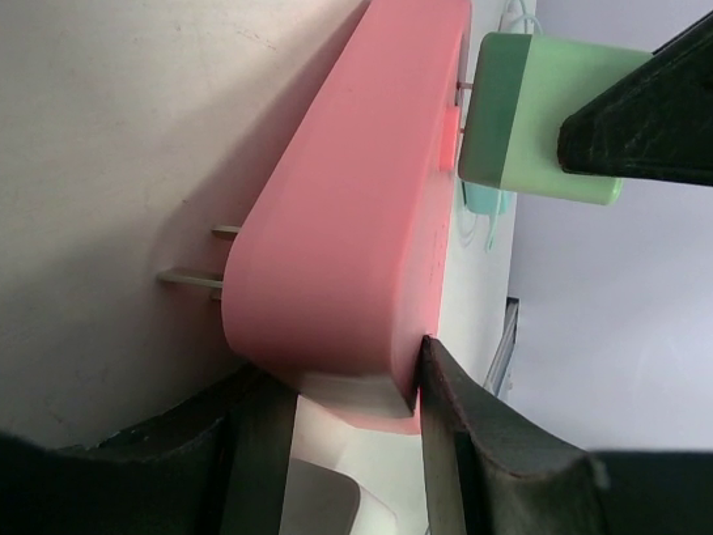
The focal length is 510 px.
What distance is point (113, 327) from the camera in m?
0.10

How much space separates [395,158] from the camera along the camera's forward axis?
106mm

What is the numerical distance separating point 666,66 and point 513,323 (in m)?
0.59

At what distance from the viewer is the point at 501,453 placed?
0.07 m

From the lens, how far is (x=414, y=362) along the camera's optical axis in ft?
0.42

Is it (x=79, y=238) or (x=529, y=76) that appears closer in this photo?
(x=79, y=238)

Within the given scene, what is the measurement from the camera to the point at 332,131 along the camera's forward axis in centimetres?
11.2

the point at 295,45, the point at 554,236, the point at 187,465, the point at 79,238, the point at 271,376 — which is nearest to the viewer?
the point at 187,465

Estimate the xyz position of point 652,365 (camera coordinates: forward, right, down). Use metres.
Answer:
(0.644, 0.386, 0.128)

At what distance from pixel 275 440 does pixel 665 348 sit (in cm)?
66.3

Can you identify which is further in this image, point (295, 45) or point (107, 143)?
point (295, 45)

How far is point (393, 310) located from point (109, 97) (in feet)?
0.20

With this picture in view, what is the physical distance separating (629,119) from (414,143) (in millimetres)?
58

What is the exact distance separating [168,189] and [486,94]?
88mm

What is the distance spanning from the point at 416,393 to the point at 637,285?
577 mm

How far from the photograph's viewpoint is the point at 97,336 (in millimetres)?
92

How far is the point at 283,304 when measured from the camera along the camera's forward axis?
89 millimetres

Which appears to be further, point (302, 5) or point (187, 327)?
point (302, 5)

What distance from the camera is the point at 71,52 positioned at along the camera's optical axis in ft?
0.27

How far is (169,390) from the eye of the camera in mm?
110

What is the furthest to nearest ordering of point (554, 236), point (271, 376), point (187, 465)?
point (554, 236) > point (271, 376) > point (187, 465)

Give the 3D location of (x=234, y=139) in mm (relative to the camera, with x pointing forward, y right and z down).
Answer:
(118, -27, -29)

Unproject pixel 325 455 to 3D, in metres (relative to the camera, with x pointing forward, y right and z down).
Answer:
(0.190, -0.012, 0.071)
